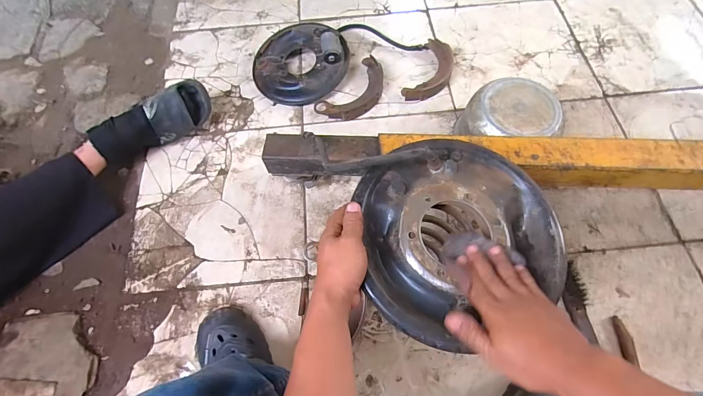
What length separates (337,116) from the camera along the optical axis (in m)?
0.872

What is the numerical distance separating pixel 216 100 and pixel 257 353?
0.663 metres

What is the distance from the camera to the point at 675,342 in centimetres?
64.7

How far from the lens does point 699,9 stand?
100.5cm

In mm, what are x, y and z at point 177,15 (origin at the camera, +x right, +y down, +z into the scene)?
(-542, -568, 1066)

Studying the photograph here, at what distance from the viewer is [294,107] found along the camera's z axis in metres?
0.908

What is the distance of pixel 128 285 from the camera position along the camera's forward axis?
735 mm

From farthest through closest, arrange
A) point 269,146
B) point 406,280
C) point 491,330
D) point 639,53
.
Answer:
point 639,53 > point 269,146 > point 406,280 > point 491,330

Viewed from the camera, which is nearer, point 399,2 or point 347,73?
point 347,73

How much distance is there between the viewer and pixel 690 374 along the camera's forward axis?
0.625 m

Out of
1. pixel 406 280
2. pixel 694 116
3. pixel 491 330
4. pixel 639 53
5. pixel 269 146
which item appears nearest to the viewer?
pixel 491 330

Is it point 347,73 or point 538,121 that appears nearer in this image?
point 538,121

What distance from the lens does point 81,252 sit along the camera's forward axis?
2.533 feet

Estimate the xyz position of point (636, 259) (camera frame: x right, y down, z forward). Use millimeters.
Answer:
(595, 128, 716)

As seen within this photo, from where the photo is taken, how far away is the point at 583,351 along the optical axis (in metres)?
0.287

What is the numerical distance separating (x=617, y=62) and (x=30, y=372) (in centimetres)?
152.4

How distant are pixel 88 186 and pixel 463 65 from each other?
0.973 meters

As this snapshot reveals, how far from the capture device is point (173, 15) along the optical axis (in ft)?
3.488

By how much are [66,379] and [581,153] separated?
3.414 ft

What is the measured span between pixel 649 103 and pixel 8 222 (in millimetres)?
1476

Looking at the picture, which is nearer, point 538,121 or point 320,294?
point 320,294

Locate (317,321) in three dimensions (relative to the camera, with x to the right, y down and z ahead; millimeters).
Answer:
(-33, 121, 336)

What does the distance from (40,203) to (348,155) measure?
633mm
